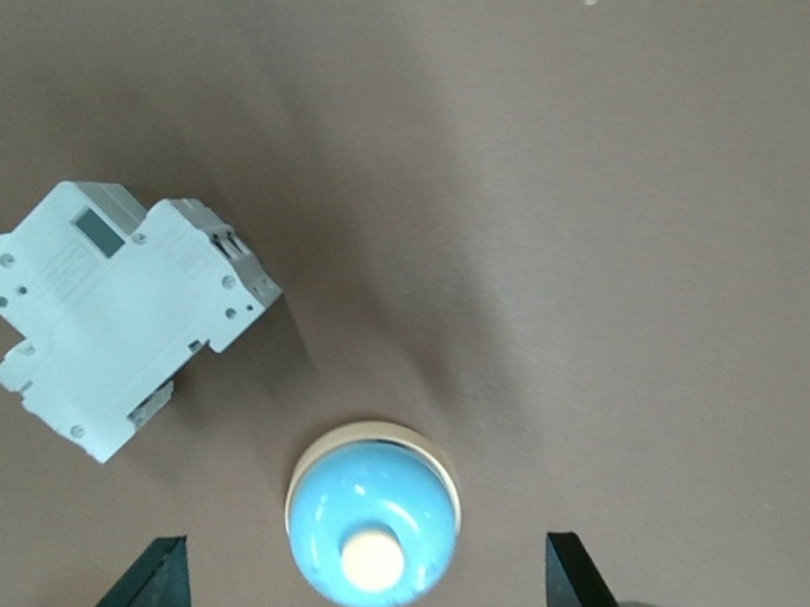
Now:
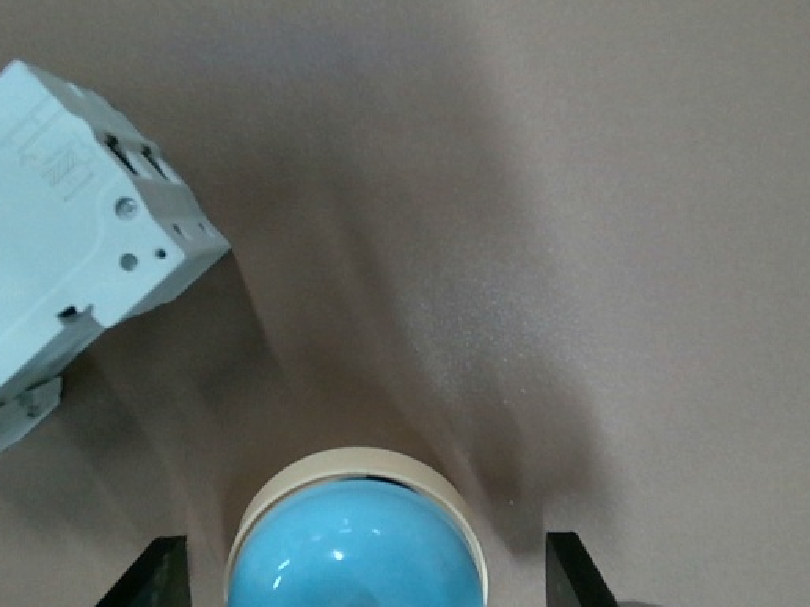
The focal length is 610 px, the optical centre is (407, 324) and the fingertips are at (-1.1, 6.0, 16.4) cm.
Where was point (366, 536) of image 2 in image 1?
[378, 479]
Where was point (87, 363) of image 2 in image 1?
[188, 370]
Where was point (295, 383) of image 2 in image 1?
[327, 378]
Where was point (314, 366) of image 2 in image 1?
[340, 366]
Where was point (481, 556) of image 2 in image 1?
[455, 493]
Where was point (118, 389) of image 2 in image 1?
[209, 385]
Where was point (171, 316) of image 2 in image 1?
[243, 337]
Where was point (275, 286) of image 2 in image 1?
[312, 314]
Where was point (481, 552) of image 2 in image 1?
[456, 491]
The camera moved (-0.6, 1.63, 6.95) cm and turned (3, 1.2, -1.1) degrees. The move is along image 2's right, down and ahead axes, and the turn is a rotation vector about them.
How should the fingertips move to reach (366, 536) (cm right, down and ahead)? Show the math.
Same point in image 1: (378, 479)
Lens distortion: small
Corrected for the turn = (378, 479) rotated by (-3, -1.2, 1.1) degrees = (361, 513)
Shift in y = 513 - 536 = -23 px
Pixels from centre = 513 - 324 = 189 px
Depth = (focal length * move down - pixels from centre * move ahead) / shift = (610 * 1.63 - 189 * 6.95) / (-23) = (994.3 - 1313.55) / (-23) = -319.25 / (-23) = 13.9 cm
Right of the camera = (x - centre x) * depth / focal length = (366 - 407) * 13.9 / 610 = -0.9 cm
Down from the camera = (y - centre y) * depth / focal length = (536 - 324) * 13.9 / 610 = 4.8 cm
From the fingertips = (right, down, depth) - fingertips = (-0.9, 4.8, 13.9) - (-1.1, 6.0, 16.4) = (0.2, -1.2, -2.5) cm
Between the fingers? maybe
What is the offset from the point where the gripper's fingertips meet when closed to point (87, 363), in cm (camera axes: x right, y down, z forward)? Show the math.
Same point in image 1: (188, 370)
Lens distortion: small
Corrected for the turn = (188, 370) rotated by (-3, -1.2, 1.1) degrees = (171, 398)
Shift in x = 171 - 87 = 84 px
Pixels from centre = 171 - 407 = -236 px
Depth = (focal length * move right - pixels from centre * move ahead) / shift = (610 * (-0.6) - (-236) * 6.95) / 84 = (-366 - (-1640.2)) / 84 = 1274.2 / 84 = 15.2 cm
Right of the camera = (x - centre x) * depth / focal length = (87 - 407) * 15.2 / 610 = -8.0 cm
Down from the camera = (y - centre y) * depth / focal length = (363 - 324) * 15.2 / 610 = 1.0 cm
From the fingertips = (right, down, depth) - fingertips = (-8.0, 1.0, 15.2) - (-1.1, 6.0, 16.4) = (-6.9, -5.0, -1.2) cm
Between the fingers? no
